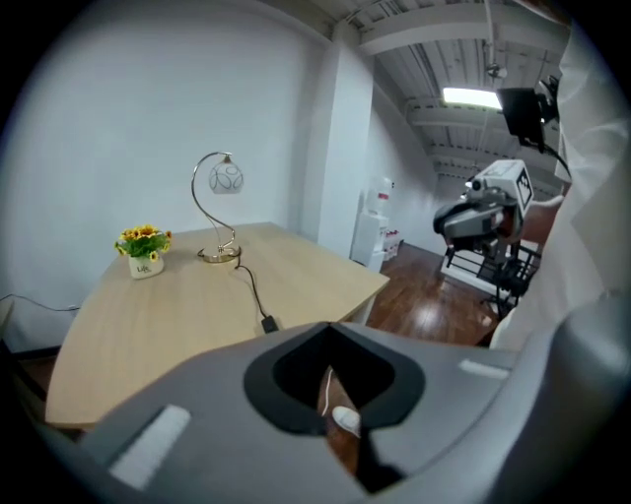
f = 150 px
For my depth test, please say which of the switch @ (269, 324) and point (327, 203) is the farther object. point (327, 203)
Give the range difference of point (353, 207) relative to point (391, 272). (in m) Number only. -0.67
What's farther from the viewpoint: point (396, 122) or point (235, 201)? point (396, 122)
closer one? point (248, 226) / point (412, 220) point (248, 226)
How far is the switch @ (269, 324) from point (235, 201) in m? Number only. 0.93
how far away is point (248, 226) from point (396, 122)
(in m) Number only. 2.77
